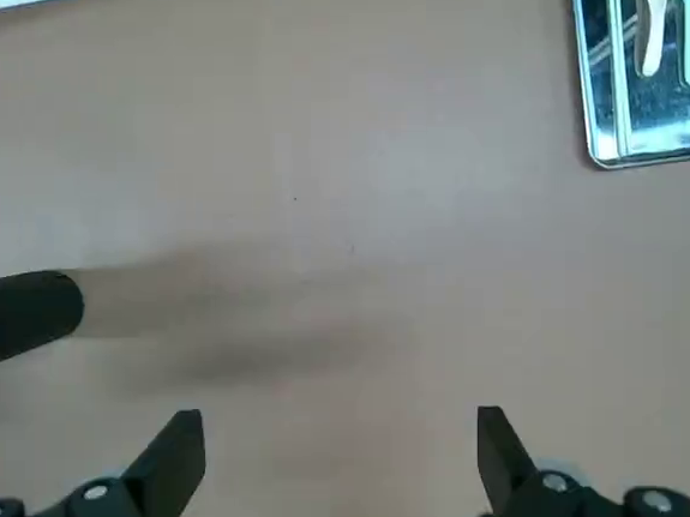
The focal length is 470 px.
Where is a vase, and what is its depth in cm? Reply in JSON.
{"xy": [27, 312], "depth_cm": 51.3}
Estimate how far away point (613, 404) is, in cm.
60.0
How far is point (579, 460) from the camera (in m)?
0.605
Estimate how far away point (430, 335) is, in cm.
60.3
